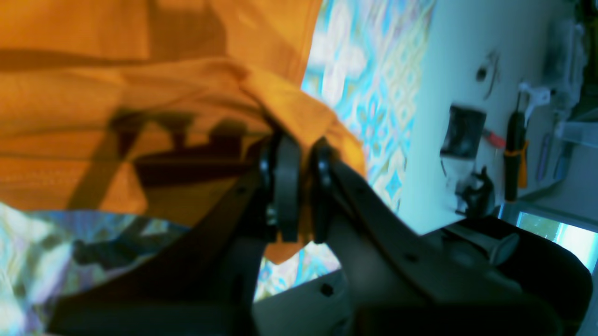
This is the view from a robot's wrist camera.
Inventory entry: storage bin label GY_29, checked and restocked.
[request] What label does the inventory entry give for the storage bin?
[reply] GY_29
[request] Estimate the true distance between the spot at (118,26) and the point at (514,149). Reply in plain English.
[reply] Approximately 69.8 cm.
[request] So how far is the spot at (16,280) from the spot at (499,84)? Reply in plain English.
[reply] 67.0 cm
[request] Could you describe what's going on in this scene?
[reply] A dark gripper reaches in from the bottom of the view over a bunched-up piece of orange cloth. The cloth lies on a light surface with a colourful, speckled pattern. On the right is a plain pale area with several dark items, some of which look like tools.
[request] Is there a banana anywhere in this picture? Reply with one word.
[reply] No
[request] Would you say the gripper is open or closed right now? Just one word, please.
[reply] Closed
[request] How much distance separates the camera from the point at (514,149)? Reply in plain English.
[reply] That's 54.7 cm.
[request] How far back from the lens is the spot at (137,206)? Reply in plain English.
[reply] Somewhere near 13.9 cm.
